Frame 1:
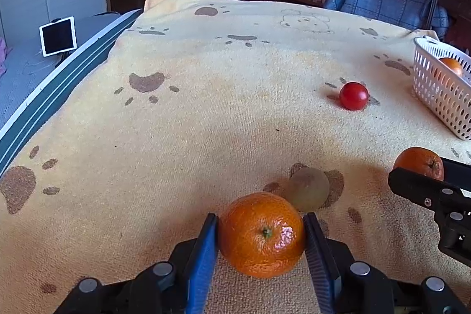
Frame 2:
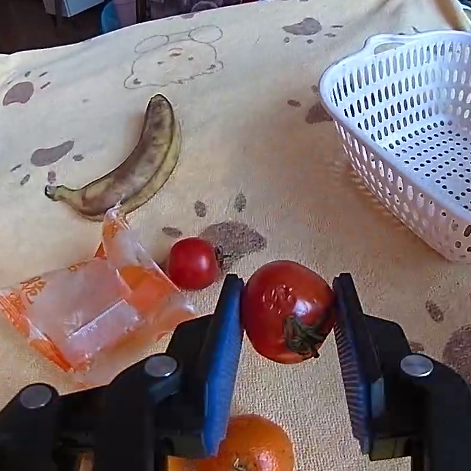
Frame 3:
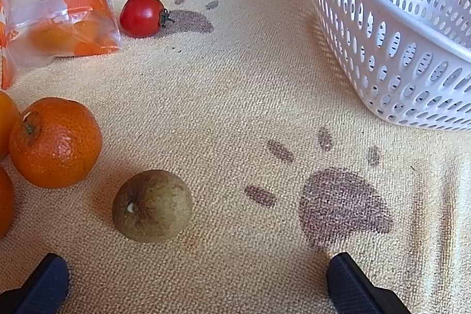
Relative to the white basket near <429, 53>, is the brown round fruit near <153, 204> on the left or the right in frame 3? left
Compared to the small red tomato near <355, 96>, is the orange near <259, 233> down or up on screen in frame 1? down
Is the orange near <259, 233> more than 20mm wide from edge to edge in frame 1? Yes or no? yes
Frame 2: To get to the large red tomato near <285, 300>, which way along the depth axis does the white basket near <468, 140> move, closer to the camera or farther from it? closer
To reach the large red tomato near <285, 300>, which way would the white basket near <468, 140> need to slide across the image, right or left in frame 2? left
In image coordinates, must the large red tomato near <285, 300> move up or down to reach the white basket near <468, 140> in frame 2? up
